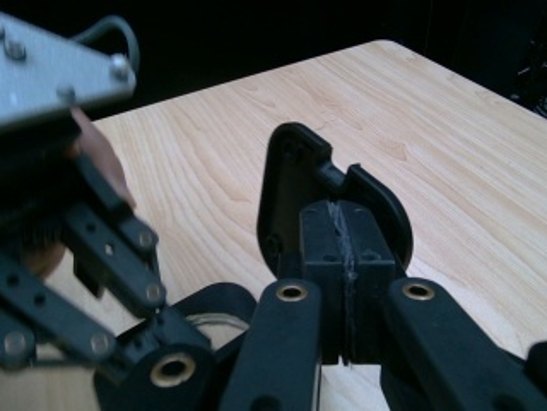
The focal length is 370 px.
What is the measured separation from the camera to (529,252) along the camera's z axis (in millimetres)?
276

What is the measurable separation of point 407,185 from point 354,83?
204 millimetres

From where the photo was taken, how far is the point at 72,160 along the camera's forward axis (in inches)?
5.67

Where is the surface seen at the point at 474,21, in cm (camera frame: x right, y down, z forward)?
(71.1, -65.1, 125.5)

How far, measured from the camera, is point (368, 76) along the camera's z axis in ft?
1.63

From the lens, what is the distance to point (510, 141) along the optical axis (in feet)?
1.23

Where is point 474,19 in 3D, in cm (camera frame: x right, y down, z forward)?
(71.0, -65.6, 125.2)

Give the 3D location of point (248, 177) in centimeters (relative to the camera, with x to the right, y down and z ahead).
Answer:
(-2.3, -2.7, 36.6)

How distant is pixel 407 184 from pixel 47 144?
0.984ft

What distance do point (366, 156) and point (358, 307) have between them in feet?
1.03

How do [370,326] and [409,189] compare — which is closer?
[370,326]

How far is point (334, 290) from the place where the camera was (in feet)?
0.26

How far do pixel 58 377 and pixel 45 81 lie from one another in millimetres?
217

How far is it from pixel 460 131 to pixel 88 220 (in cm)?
38.4

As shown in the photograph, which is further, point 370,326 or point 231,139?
point 231,139

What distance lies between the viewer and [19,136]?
0.354 ft

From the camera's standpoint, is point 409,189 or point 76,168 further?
point 409,189

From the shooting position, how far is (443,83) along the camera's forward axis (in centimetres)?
47.2

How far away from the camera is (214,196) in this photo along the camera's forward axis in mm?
350

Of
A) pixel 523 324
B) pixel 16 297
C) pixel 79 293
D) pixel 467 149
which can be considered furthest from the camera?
pixel 467 149

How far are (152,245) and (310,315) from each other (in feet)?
0.33

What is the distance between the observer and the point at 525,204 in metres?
0.31

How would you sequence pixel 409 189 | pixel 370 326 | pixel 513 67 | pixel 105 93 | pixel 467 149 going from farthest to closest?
pixel 513 67 → pixel 467 149 → pixel 409 189 → pixel 105 93 → pixel 370 326
